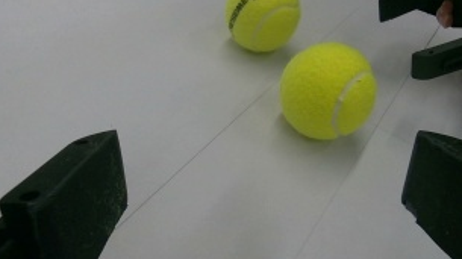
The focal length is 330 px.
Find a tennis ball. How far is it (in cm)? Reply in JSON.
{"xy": [262, 14], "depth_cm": 26.5}
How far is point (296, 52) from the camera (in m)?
0.323
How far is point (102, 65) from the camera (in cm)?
26.6
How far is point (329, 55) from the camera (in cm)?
20.9
